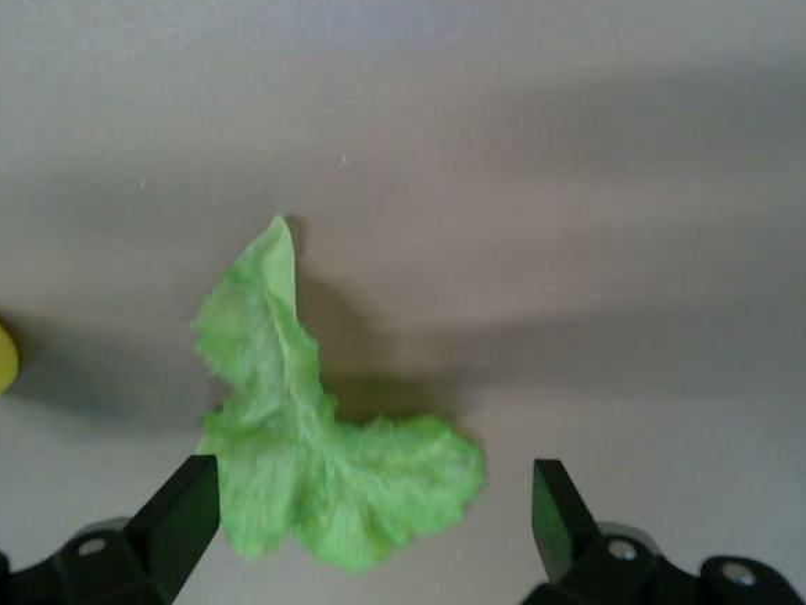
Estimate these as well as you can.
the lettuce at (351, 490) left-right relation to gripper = left
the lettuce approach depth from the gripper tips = 6.9 centimetres
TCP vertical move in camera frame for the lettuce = down
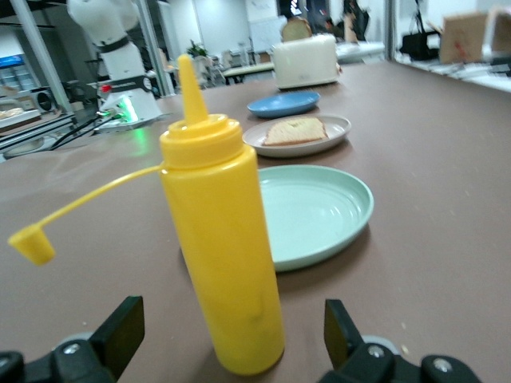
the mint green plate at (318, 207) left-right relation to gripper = right
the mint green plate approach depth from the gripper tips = 18.5 centimetres
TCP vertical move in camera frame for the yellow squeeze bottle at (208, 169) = up
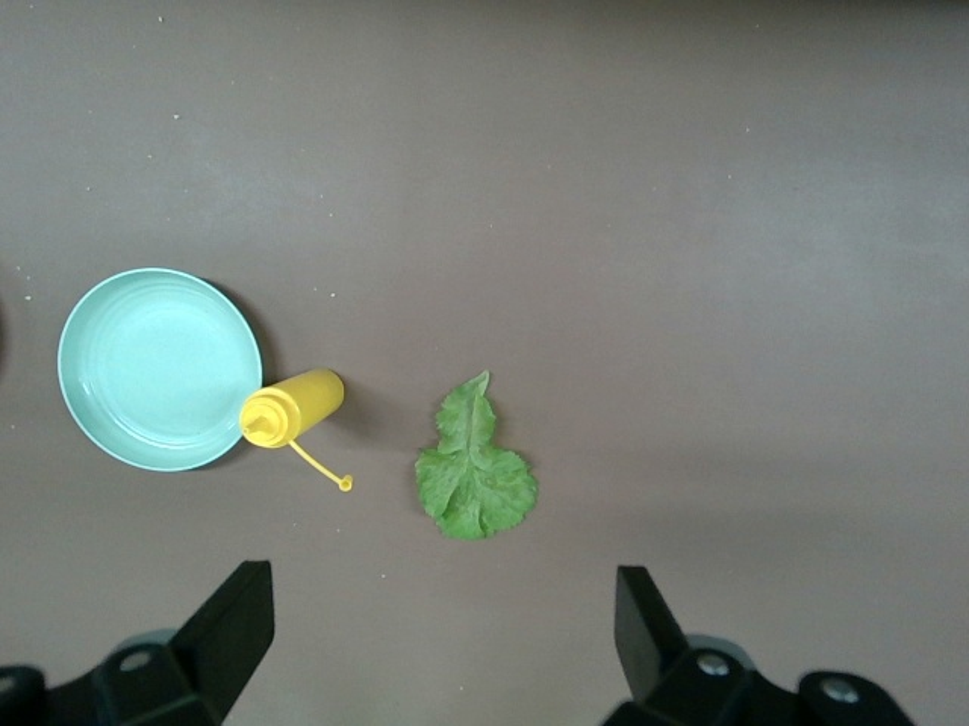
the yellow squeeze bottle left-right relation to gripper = left
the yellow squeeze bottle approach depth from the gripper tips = 27.7 centimetres
